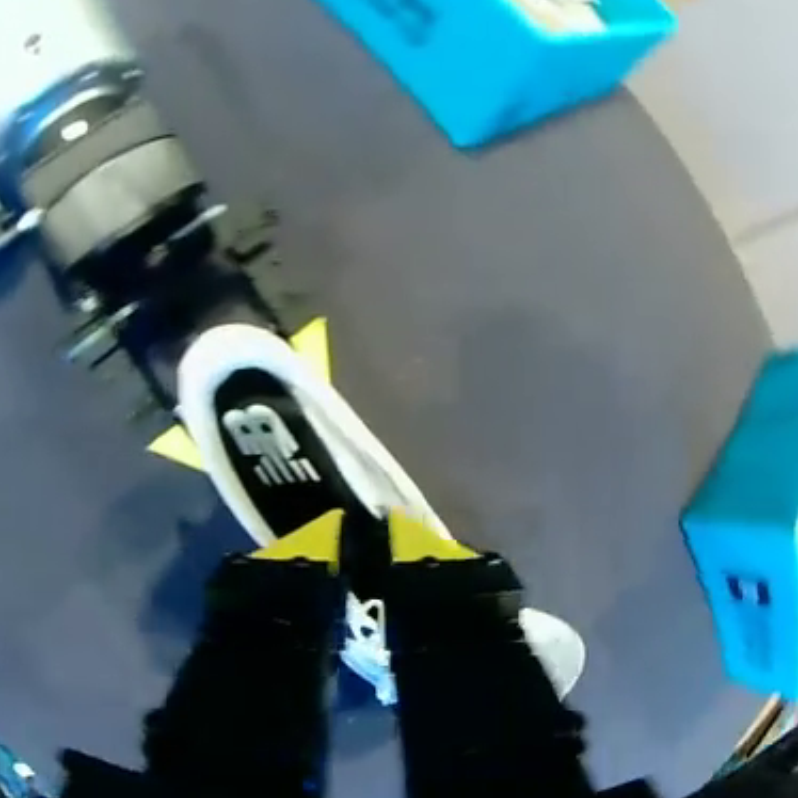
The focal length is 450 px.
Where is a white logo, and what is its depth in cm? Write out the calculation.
Location: (259, 432)
Edge pixels: (245, 409), (291, 483)
Span in pixels = sqrt((291 - 245)**2 + (483 - 409)**2) = 87 px
Real span ~ 4.8 cm
Depth = focal length * real span / span in pixels = 450 * 4.8 / 87 = 24.8 cm
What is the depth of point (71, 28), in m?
0.133
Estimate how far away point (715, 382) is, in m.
0.392
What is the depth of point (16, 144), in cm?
14.5
